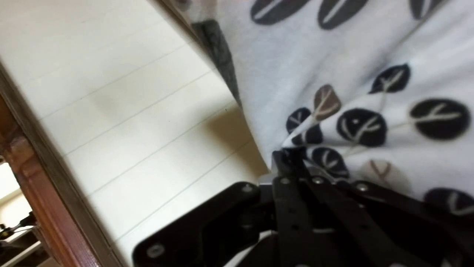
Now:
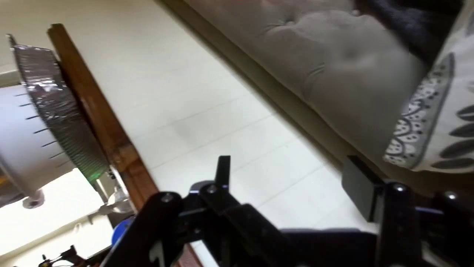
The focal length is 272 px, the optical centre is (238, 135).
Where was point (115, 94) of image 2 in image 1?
[16, 59]
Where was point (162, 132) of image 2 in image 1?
[79, 105]
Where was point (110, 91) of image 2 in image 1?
[8, 56]
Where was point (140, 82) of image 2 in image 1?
[47, 39]
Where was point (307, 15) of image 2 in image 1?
out of view
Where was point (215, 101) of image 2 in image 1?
[142, 59]
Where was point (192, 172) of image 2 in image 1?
[116, 152]
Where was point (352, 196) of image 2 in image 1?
on the gripper
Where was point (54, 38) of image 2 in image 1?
out of view
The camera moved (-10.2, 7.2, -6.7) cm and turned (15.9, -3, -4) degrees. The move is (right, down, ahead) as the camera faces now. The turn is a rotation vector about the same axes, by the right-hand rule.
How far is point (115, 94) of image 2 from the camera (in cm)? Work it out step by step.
In image 1: (16, 59)
Lens distortion: small
Corrected for the turn = (16, 59) rotated by (-15.9, 3, 4) degrees = (50, 124)
Shift in x = 50 - 115 = -65 px
Pixels from centre = 50 - 238 = -188 px
Depth = (focal length * move right - pixels from centre * move ahead) / shift = (272 * (-10.2) - (-188) * (-6.7)) / (-65) = (-2774.4 - 1259.6) / (-65) = -4034 / (-65) = 62.1 cm
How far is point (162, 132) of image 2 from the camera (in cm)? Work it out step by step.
In image 1: (79, 105)
Lens distortion: small
Corrected for the turn = (79, 105) rotated by (-15.9, 3, 4) degrees = (97, 170)
Shift in x = 97 - 162 = -65 px
Pixels from centre = 97 - 238 = -141 px
Depth = (focal length * move right - pixels from centre * move ahead) / shift = (272 * (-10.2) - (-141) * (-6.7)) / (-65) = (-2774.4 - 944.7) / (-65) = -3719.1 / (-65) = 57.2 cm
